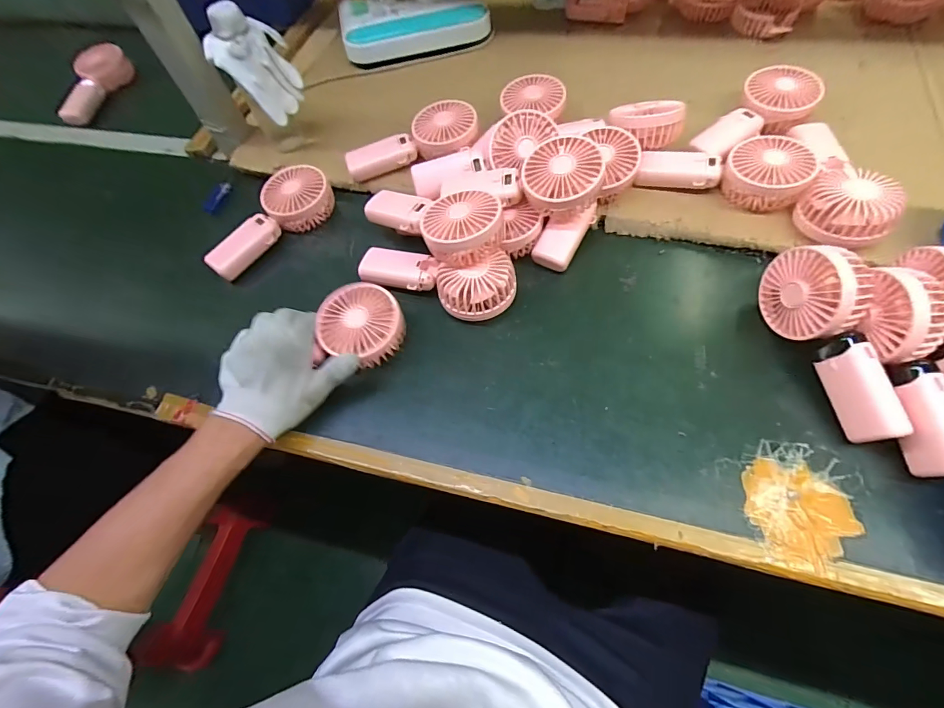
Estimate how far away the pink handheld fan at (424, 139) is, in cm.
56.3
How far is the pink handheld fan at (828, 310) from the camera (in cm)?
37.9
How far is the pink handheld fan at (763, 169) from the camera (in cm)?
48.6
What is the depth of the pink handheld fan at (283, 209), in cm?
52.0
